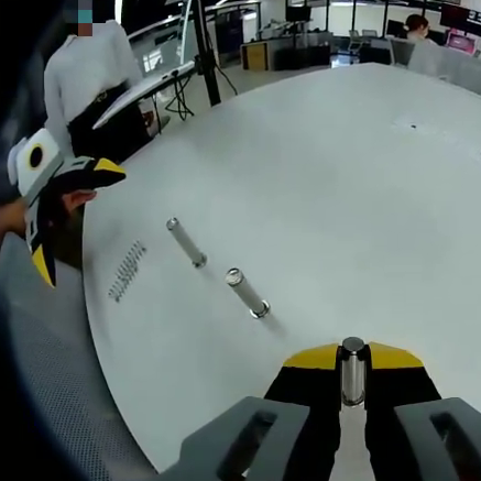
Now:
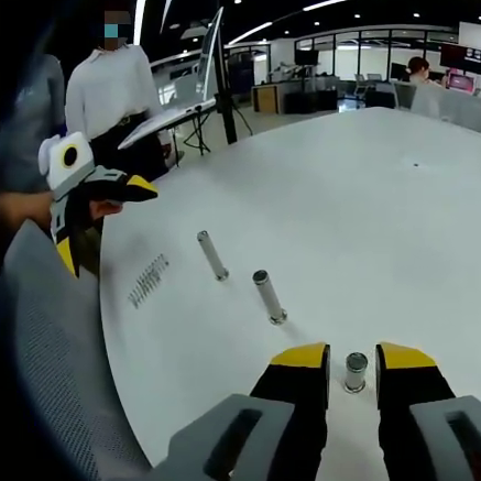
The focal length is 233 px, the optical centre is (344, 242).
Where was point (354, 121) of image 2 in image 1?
[347, 78]
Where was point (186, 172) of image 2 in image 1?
[165, 142]
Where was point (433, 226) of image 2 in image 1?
[429, 200]
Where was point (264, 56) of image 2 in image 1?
[254, 14]
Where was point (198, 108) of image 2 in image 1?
[175, 73]
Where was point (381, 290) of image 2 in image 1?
[370, 277]
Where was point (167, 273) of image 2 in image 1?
[145, 261]
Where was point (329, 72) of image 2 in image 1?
[322, 27]
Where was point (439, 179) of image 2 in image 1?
[437, 145]
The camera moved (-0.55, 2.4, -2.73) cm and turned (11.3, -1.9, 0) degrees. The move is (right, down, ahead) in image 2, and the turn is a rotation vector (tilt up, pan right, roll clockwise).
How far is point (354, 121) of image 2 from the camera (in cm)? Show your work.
Same point in image 1: (347, 78)
Lens distortion: too large to triangulate
Estimated depth ≈ 75.2 cm
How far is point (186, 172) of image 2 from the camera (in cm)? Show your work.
Same point in image 1: (165, 142)
Lens distortion: too large to triangulate
Estimated depth ≈ 46.2 cm
